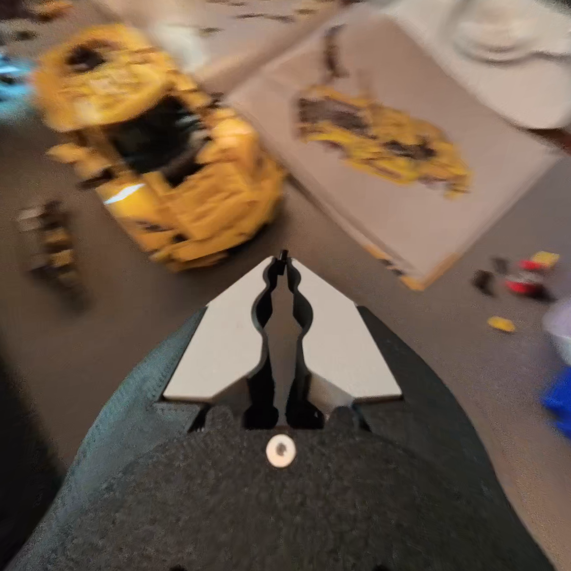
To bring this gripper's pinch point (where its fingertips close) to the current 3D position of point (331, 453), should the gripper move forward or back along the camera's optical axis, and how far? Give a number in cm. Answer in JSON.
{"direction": "back", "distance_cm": 10.3}

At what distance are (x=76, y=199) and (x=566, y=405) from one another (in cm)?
42.2

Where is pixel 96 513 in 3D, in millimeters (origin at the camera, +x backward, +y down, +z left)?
(-42, 40, 33)

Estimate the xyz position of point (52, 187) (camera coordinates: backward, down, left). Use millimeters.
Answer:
(-241, -99, 234)

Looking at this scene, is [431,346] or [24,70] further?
[24,70]

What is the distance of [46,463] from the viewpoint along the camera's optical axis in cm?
16.9

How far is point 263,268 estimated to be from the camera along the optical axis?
0.121m

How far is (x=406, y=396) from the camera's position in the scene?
6.4 centimetres

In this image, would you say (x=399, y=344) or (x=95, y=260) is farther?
(x=95, y=260)

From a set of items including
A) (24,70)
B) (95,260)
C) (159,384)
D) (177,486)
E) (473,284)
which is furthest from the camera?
(24,70)

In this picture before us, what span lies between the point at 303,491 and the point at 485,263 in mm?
231

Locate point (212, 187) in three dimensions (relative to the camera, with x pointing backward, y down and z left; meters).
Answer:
(-0.184, -0.075, 0.056)

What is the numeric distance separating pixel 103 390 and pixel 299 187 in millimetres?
237

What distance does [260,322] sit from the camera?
0.104 meters

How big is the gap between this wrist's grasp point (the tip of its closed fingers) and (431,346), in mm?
132

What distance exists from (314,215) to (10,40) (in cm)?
45.7

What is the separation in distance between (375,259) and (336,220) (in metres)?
0.049

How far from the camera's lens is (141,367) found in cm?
7.1

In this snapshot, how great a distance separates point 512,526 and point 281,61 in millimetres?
346

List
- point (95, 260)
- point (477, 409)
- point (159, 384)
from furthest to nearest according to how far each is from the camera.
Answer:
point (95, 260) > point (477, 409) > point (159, 384)

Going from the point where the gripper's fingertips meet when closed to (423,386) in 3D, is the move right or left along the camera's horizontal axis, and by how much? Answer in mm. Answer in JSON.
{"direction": "right", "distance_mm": 39}

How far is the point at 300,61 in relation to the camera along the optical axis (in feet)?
0.809

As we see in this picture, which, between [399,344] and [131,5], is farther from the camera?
[131,5]

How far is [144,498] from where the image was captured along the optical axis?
0.043 metres

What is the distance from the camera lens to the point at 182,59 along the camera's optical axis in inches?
10.55

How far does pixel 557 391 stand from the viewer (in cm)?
16.3

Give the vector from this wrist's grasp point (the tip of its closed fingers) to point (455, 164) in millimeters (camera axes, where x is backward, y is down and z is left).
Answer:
(-72, -98, -159)
